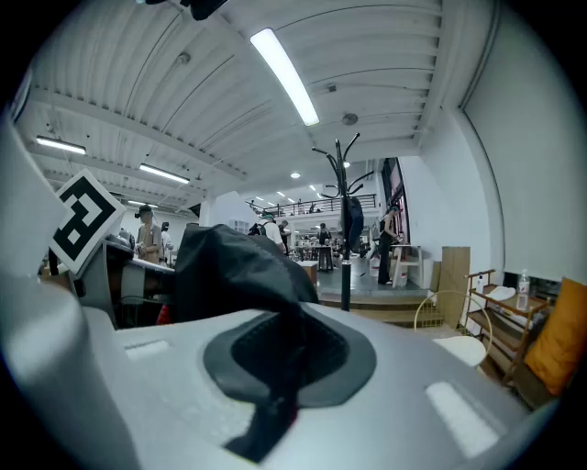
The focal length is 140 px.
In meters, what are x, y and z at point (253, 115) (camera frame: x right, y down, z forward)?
(-0.579, -1.667, 1.557)

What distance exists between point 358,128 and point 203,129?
2480 millimetres

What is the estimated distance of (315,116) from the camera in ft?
4.278

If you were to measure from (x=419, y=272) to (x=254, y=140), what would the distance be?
3.615 m

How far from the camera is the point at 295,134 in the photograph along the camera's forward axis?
6.545 feet

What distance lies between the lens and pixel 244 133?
1.908 m

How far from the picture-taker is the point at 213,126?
5.345 feet

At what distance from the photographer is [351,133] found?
1917mm

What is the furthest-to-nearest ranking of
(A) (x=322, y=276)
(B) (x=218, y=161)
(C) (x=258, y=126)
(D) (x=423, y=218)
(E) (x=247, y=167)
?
(A) (x=322, y=276) > (E) (x=247, y=167) > (B) (x=218, y=161) > (D) (x=423, y=218) > (C) (x=258, y=126)

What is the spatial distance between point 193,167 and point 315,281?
3657 millimetres

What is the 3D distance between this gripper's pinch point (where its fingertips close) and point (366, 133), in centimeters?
275.2

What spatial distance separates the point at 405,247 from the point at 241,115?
11.399 ft

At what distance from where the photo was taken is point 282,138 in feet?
6.811

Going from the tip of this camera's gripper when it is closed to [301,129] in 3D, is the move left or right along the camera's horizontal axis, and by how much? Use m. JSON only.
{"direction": "right", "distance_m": 0.108}

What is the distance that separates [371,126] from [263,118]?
1669 mm

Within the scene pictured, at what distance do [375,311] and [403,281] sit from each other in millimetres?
872

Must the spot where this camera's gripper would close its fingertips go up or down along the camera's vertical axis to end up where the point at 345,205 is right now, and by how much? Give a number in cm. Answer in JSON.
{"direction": "up", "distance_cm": 20.7}

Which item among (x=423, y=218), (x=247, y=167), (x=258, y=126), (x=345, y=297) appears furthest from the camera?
(x=247, y=167)

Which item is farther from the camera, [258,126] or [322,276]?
[322,276]

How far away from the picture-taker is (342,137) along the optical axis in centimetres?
203.1

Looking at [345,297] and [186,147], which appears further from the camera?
[186,147]

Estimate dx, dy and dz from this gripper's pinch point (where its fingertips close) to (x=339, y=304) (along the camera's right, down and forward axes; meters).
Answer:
(0.700, 1.038, 1.828)

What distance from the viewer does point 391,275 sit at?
7.794 ft

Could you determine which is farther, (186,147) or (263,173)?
(263,173)

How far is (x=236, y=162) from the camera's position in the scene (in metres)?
2.735

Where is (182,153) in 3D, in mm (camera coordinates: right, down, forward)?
(-2036, -1452, 1904)

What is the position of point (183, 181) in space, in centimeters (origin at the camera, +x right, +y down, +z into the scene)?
(-252.5, -118.8, 254.7)
